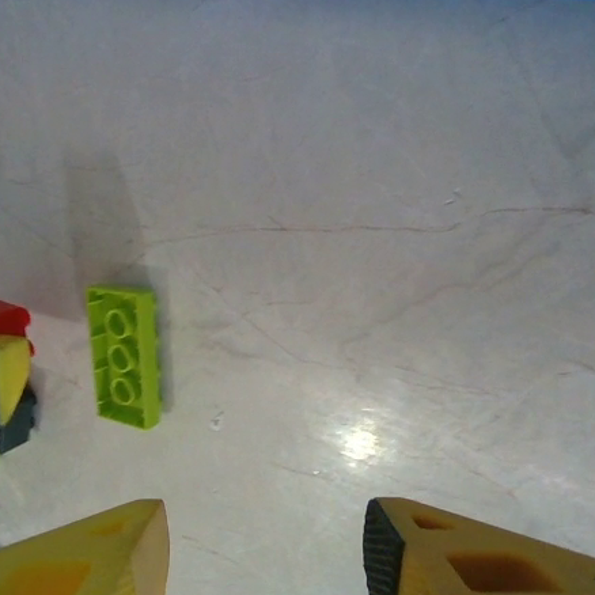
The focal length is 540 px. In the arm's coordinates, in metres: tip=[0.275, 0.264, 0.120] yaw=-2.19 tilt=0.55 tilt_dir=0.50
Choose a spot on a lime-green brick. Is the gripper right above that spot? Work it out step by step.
Lime-green brick: at (124, 341)
Spot straight below the gripper: (415, 363)
Error right in the image ≈ -0.128 m
Error up in the image ≈ -0.005 m (as if seen from straight overhead; perspective puts the point's pixel above the landing spot)
Image right, in the arm's axes = (cos(yaw), sin(yaw)) = (cos(-2.19), sin(-2.19)) = (-0.580, -0.814)
Image up, in the arm's axes = (-sin(yaw), cos(yaw)) = (0.814, -0.580)
Move = error right × image right + error up × image up = -0.128 × (-0.580, -0.814) + (-0.005) × (0.814, -0.580) = (0.070, 0.107) m
New position = tip + move = (0.275, 0.264) + (0.070, 0.107) = (0.345, 0.371) m
Distance to move = √(0.070² + 0.107²) = 0.128 m
Lined up (within 0.02 m)? 0.128 ≥ 0.02, so no
